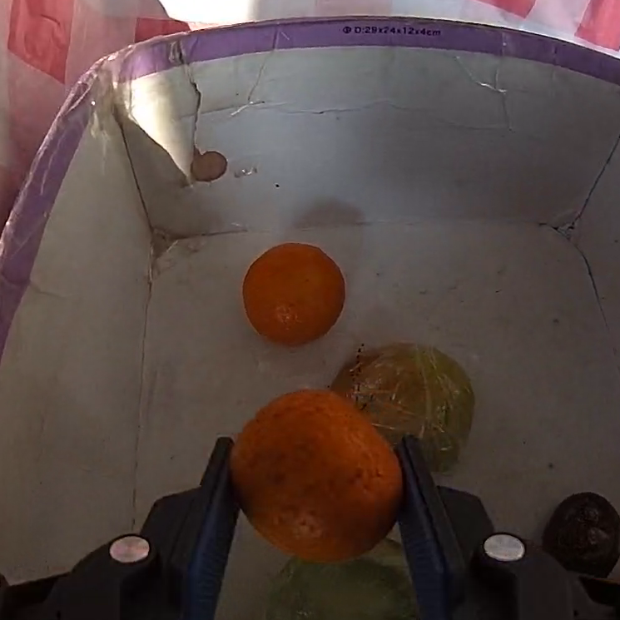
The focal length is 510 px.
Operator: A gripper starting at the camera moves straight at a fixed speed. Which of the dark round fruit seen at (582, 533) or the orange seen at (314, 472) takes less time to reach?
A: the orange
B: the dark round fruit
Robot: A
Operator: A point further along the ray from the dark round fruit seen at (582, 533) past the orange seen at (314, 472) lies on which side of the orange seen at (314, 472), left or right?
A: right
B: left
Robot: B
Operator: To swap the places of the dark round fruit seen at (582, 533) and the orange seen at (314, 472), which way in the image must the dark round fruit seen at (582, 533) move, left or right?
A: right
B: left
Robot: B
